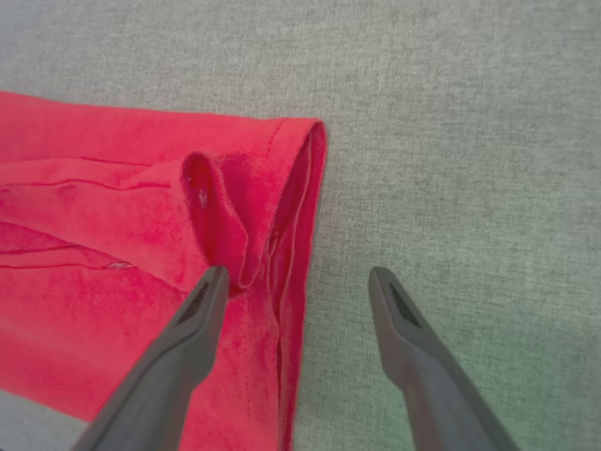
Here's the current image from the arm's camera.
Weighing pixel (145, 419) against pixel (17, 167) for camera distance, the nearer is pixel (145, 419).
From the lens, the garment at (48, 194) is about 15cm away.
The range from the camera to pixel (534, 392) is 11cm.
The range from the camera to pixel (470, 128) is 13cm.
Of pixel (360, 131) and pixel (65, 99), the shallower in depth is pixel (360, 131).
